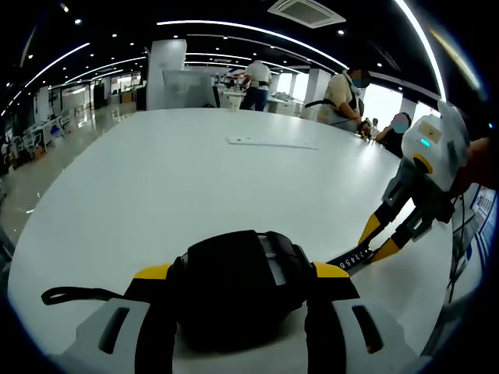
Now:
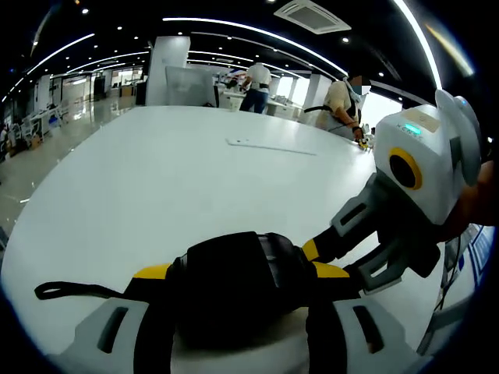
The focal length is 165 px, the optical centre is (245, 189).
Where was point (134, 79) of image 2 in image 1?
[133, 85]
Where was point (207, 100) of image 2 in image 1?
[207, 100]
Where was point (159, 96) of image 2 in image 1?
[159, 100]
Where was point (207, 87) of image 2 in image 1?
[206, 88]
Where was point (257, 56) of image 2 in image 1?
[255, 54]
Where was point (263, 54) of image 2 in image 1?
[261, 51]
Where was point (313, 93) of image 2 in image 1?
[313, 87]
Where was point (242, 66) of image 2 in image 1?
[240, 65]
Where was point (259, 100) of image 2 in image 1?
[259, 98]
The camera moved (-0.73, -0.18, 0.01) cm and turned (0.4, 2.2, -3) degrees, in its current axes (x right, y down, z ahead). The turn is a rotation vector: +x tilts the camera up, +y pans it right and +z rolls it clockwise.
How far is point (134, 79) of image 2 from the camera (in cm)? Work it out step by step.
Match in image 1: (133, 85)
Lens distortion: too large to triangulate
Estimated depth ≈ 341.2 cm
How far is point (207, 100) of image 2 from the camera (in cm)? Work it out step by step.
Match in image 1: (207, 100)
Lens distortion: too large to triangulate
Estimated depth ≈ 112.3 cm
